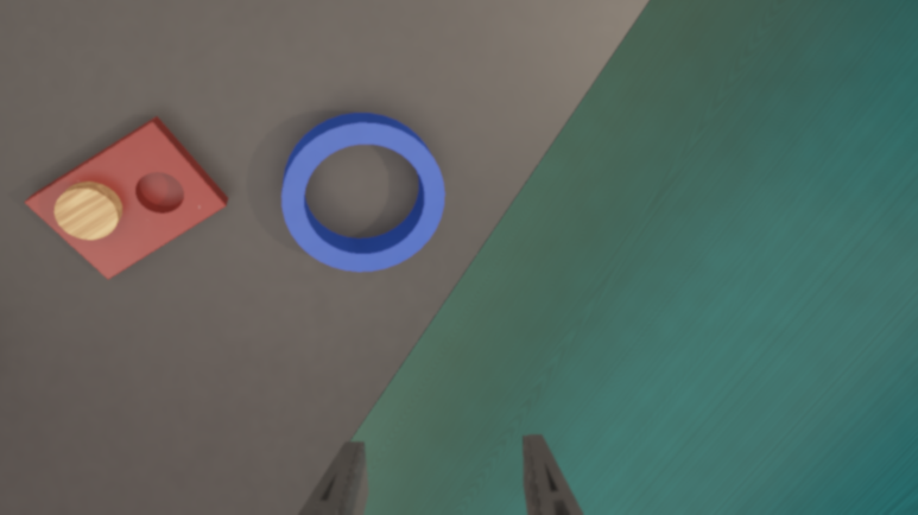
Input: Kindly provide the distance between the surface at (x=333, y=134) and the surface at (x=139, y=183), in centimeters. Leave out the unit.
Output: 12.3
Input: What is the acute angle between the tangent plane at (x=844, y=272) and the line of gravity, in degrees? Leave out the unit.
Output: 0
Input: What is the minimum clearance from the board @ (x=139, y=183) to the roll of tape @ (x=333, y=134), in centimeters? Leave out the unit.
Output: 3.4
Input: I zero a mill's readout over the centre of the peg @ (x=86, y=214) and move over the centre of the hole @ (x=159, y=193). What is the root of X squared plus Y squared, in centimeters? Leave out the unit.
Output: 3.8
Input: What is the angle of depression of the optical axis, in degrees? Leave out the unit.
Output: 59
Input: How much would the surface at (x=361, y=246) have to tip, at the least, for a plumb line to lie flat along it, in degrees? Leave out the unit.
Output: 0
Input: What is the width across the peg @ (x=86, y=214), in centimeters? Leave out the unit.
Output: 3.2
